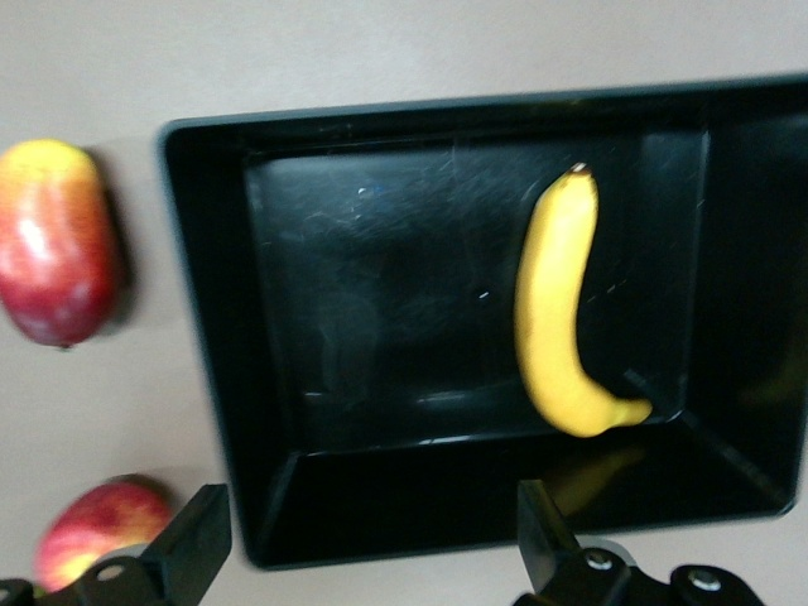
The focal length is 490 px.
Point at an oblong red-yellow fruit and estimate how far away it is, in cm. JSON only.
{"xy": [59, 253], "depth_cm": 26.8}
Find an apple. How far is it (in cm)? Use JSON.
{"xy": [121, 514], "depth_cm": 32.7}
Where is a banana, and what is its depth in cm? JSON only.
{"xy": [576, 404], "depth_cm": 32.8}
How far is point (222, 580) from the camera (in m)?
0.399
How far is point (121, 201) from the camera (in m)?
0.311
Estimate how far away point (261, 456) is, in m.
0.305
